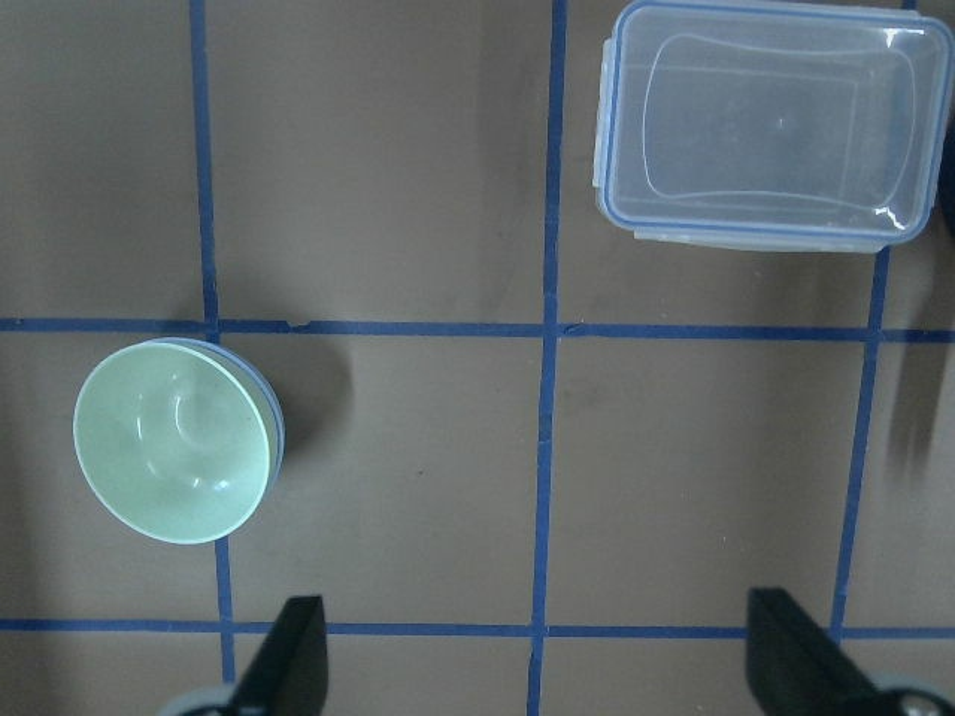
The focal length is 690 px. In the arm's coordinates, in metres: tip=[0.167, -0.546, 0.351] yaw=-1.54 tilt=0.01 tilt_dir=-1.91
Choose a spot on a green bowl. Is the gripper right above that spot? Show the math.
Green bowl: at (176, 421)
Where the gripper would land: (494, 386)
Error right in the image ≈ -0.231 m
Error up in the image ≈ -0.019 m
Image right, in the arm's axes = (cos(yaw), sin(yaw)) = (cos(-1.54), sin(-1.54)) = (0.031, -1.000)
Image up, in the arm's axes = (-sin(yaw), cos(yaw)) = (1.000, 0.031)
Move = error right · image right + error up · image up = -0.231 · (0.031, -1.000) + (-0.019) · (1.000, 0.031) = (-0.026, 0.230) m
Goal = tip + move = (0.167, -0.546) + (-0.026, 0.230) = (0.141, -0.316) m
Distance to move = √((-0.026)² + 0.230²) = 0.231 m
Lined up (within 0.02 m)? 0.231 ≥ 0.02, so no
